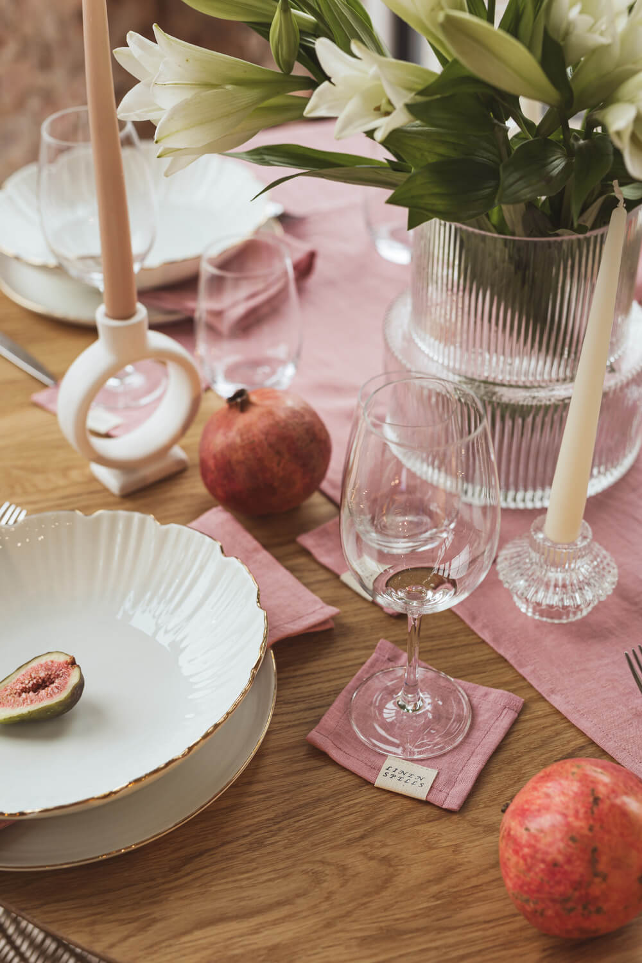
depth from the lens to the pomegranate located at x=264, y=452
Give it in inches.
36.0
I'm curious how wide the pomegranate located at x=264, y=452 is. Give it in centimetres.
8.4
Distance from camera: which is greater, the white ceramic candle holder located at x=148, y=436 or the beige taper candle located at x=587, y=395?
white ceramic candle holder
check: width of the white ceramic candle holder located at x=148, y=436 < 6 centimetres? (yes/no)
no
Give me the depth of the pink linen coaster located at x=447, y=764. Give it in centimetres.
76.9
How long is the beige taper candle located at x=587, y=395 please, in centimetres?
20.1
